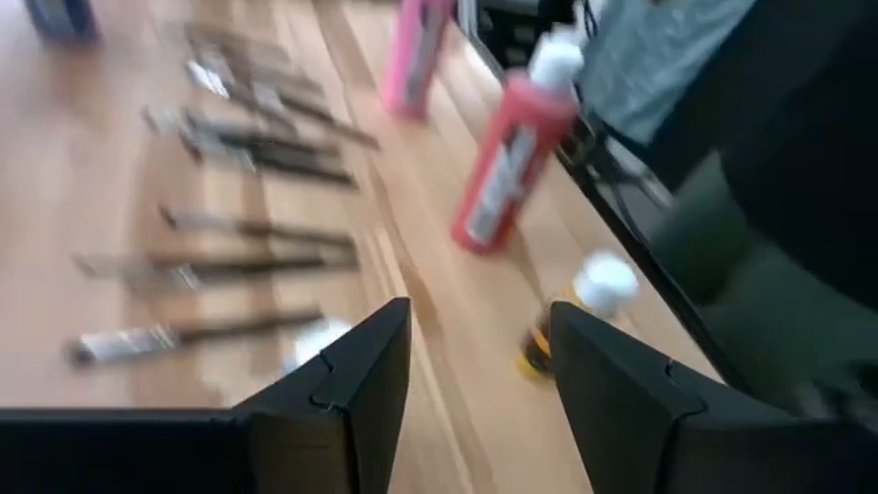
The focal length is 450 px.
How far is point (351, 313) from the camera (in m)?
0.30
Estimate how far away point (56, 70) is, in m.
0.37
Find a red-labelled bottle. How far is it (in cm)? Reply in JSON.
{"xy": [531, 122], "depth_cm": 28.2}
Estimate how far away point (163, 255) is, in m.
0.29
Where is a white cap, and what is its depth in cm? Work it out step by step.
Location: (605, 283)
Opposite edges: (584, 262), (624, 302)
Size in the image = sqrt((624 - 584)^2 + (302 - 262)^2) = 57 px
Real size ≈ 3.0 cm
Distance from the camera = focal length * real size / size in the image = 450 * 3.0 / 57 = 23.7 cm
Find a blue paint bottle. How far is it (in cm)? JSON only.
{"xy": [52, 22], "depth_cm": 40.4}
